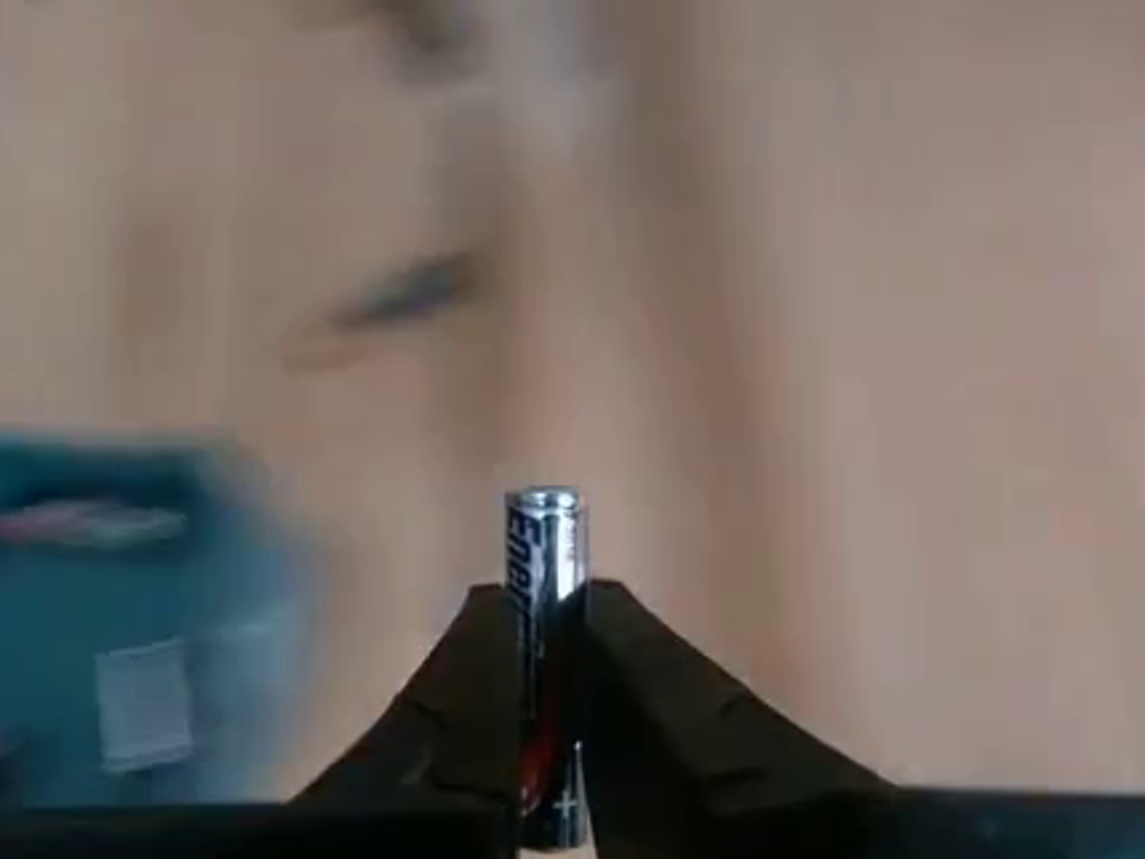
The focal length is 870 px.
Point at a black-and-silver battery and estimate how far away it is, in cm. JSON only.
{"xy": [543, 510], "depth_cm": 10.2}
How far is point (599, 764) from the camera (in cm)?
7.9
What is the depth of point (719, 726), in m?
0.07
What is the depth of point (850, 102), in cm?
23.6
